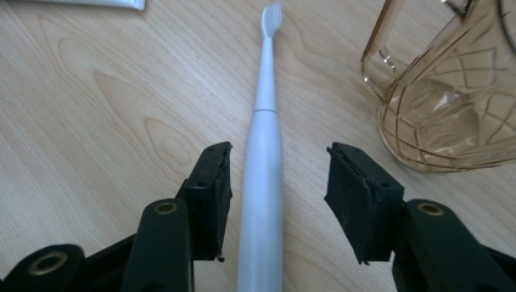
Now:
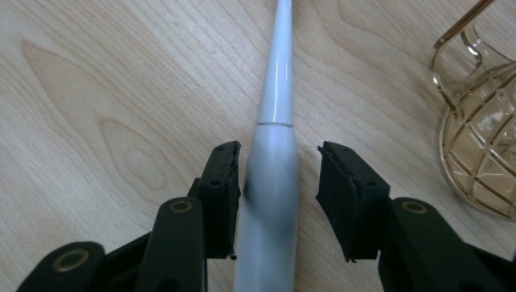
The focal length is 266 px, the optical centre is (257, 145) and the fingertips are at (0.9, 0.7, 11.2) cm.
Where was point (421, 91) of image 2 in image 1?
[362, 92]
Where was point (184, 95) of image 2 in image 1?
[203, 100]
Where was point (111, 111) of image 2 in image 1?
[152, 113]
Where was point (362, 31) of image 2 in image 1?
[319, 56]
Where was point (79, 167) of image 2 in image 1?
[129, 151]
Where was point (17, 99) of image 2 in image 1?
[88, 108]
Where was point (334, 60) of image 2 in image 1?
[302, 74]
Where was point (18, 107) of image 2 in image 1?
[89, 113]
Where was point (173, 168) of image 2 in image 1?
[195, 149]
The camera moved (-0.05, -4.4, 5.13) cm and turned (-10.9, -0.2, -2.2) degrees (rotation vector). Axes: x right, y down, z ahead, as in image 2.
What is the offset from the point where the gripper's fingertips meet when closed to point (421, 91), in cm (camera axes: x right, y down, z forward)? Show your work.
In image 1: (362, 92)
Lens distortion: small
Corrected for the turn = (362, 92) rotated by (10.9, 0.2, 2.2) degrees = (372, 41)
Shift in y = 41 − 91 = -50 px
Pixels from centre = 41 − 145 = -104 px
Depth = (focal length × move down − pixels from centre × move ahead) / shift = (266 × (-4.4) − (-104) × 5.13) / (-50) = (-1170.4 − (-533.52)) / (-50) = -636.88 / (-50) = 12.7 cm
Right of the camera = (x − centre x) × depth / focal length = (421 − 257) × 12.7 / 266 = 7.8 cm
Down from the camera = (y − centre y) × depth / focal length = (91 − 145) × 12.7 / 266 = -2.6 cm
From the fingertips = (right, down, depth) − fingertips = (7.8, -2.6, 12.7) − (0.9, 0.7, 11.2) = (6.9, -3.3, 1.5) cm
Between the fingers? no
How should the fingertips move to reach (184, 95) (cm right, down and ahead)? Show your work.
In image 1: (203, 100)
Lens distortion: small
Corrected for the turn = (203, 100) rotated by (10.9, 0.2, 2.2) degrees = (204, 43)
Shift in y = 43 − 95 = -52 px
Pixels from centre = 43 − 145 = -102 px
Depth = (focal length × move down − pixels from centre × move ahead) / shift = (266 × (-4.4) − (-102) × 5.13) / (-52) = (-1170.4 − (-523.26)) / (-52) = -647.14 / (-52) = 12.4 cm
Right of the camera = (x − centre x) × depth / focal length = (184 − 257) × 12.4 / 266 = -3.4 cm
Down from the camera = (y − centre y) × depth / focal length = (95 − 145) × 12.4 / 266 = -2.3 cm
From the fingertips = (right, down, depth) − fingertips = (-3.4, -2.3, 12.4) − (0.9, 0.7, 11.2) = (-4.3, -3.0, 1.2) cm
Between the fingers? no
